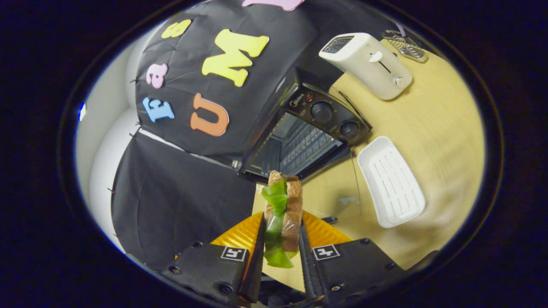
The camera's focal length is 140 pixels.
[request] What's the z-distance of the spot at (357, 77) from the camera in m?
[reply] ~0.176 m
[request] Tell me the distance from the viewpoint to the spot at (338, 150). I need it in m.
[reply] ~0.247 m
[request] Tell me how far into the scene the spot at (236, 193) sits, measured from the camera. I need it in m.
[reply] ~1.102 m
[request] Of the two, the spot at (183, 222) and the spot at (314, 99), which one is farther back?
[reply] The spot at (183, 222)
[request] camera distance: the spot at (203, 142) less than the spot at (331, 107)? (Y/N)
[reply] N
